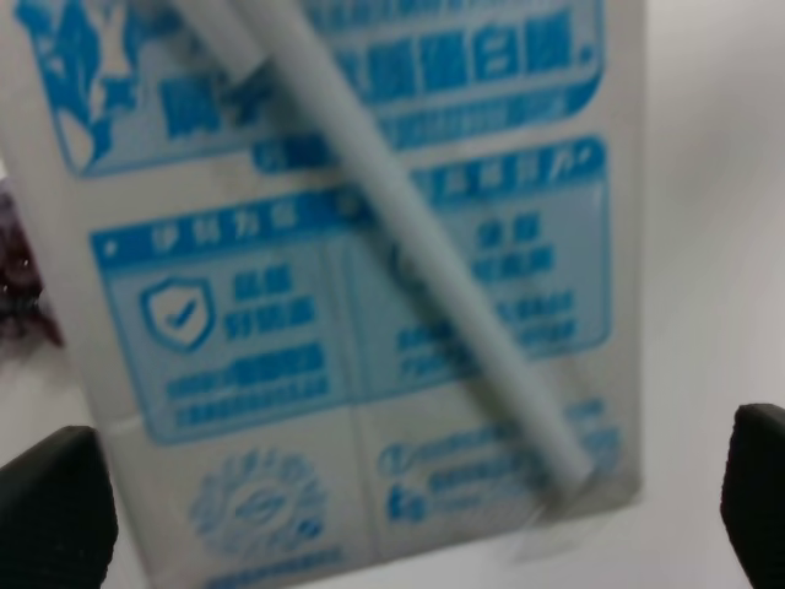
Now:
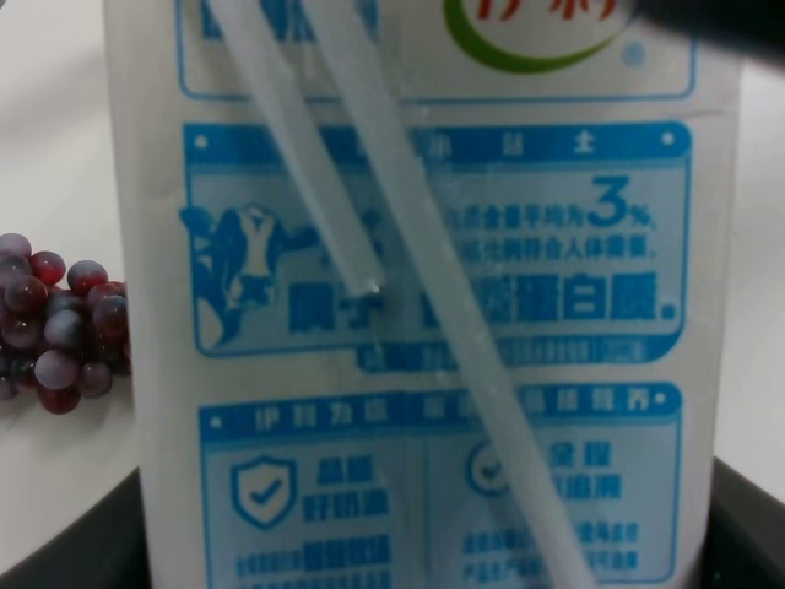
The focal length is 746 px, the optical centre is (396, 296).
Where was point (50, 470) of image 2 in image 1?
[61, 403]
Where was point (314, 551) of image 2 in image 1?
moved
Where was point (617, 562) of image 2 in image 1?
moved
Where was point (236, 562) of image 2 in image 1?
moved
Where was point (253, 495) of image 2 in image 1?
moved
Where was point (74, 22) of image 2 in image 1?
out of view
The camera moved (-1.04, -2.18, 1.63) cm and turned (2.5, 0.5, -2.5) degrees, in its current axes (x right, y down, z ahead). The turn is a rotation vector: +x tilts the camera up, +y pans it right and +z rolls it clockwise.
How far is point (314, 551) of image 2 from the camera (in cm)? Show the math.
In image 1: it moved, so can't triangulate
Depth by eye ≈ 7.6 cm
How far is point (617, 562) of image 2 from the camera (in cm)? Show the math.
In image 1: it moved, so can't triangulate
Depth by eye ≈ 7.5 cm
